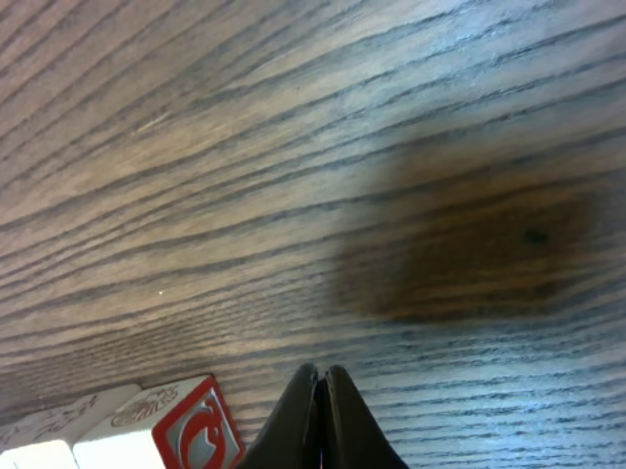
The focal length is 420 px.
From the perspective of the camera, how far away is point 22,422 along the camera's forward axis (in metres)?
0.158

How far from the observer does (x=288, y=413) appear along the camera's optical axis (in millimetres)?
69

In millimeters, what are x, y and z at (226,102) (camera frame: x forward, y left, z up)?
(114, 23, 36)

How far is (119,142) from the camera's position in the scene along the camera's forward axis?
12.8 centimetres

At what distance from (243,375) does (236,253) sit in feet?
0.128

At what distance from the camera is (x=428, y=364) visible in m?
0.111

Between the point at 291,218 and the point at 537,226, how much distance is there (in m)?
0.061

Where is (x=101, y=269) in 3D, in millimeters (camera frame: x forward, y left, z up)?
(141, 70, -11)

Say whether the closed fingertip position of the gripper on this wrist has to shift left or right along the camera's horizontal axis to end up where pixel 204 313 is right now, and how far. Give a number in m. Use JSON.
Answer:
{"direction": "left", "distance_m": 0.035}

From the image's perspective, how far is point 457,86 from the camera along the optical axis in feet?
0.312

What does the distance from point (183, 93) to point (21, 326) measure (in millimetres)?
113

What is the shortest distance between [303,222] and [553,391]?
0.075 meters

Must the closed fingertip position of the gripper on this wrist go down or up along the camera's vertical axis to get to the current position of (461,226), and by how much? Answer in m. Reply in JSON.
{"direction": "up", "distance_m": 0.036}

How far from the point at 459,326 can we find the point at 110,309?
0.112m

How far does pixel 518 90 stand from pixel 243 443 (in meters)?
0.128

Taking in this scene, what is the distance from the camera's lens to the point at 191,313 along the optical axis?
0.133m

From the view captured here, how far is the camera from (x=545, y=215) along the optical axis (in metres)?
0.095

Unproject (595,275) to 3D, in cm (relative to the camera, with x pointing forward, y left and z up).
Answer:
(9.4, -6.4, -0.9)

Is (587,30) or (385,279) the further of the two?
(385,279)

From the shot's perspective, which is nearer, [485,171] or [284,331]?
[485,171]

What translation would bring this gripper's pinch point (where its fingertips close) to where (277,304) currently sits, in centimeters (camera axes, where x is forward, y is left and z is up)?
(2.7, 1.2, 1.4)

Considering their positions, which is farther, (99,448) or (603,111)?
(99,448)

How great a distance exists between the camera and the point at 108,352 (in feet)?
0.485

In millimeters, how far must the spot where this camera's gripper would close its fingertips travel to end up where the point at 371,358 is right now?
26

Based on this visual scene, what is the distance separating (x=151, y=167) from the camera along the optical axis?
12.6cm
